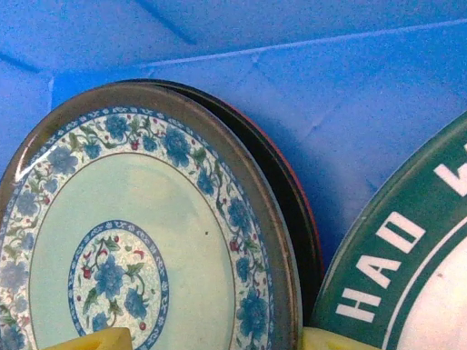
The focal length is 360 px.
To look directly at the patterned plate at pixel (135, 217), should a person sharing the camera's viewpoint turn right or left?
A. right B. left
Answer: B. left
Would a person facing the camera need to reach to their left to get the patterned plate at pixel (135, 217)?
A. no B. yes
Answer: A. no
